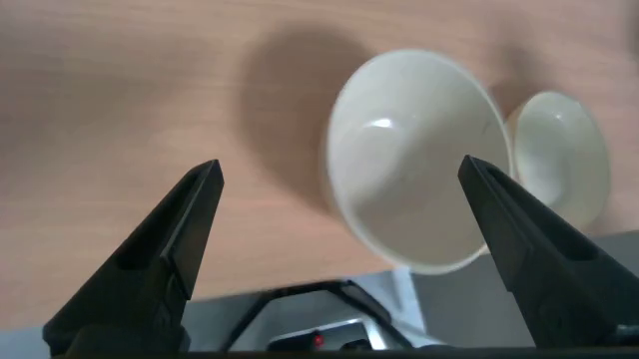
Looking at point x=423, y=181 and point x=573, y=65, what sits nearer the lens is point x=423, y=181.
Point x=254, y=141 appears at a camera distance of 220 mm.
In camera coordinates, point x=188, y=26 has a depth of 212 mm.
